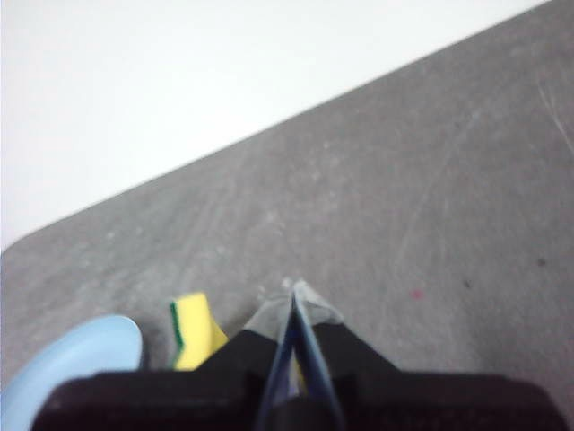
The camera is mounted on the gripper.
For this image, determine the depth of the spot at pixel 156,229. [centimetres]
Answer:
66.6 cm
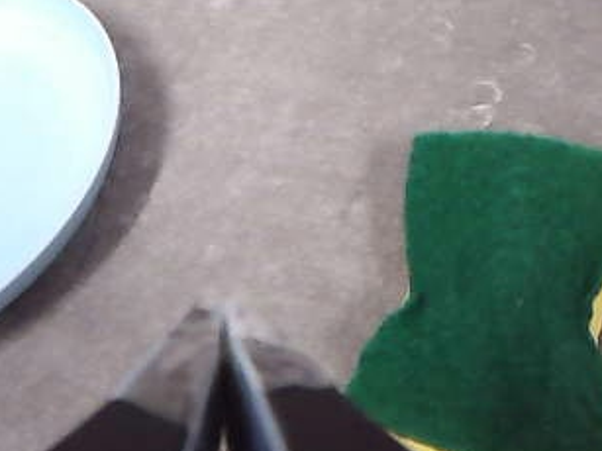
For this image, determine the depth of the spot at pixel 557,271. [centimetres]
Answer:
25.3 cm
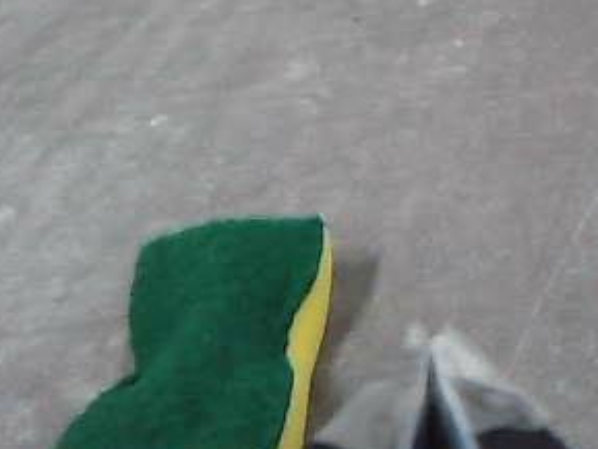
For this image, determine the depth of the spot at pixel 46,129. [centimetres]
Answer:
52.1 cm
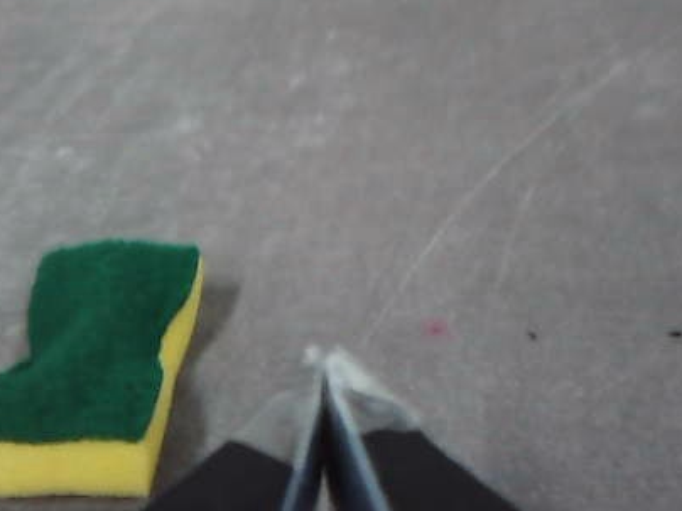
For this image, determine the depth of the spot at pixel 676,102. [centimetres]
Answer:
44.2 cm
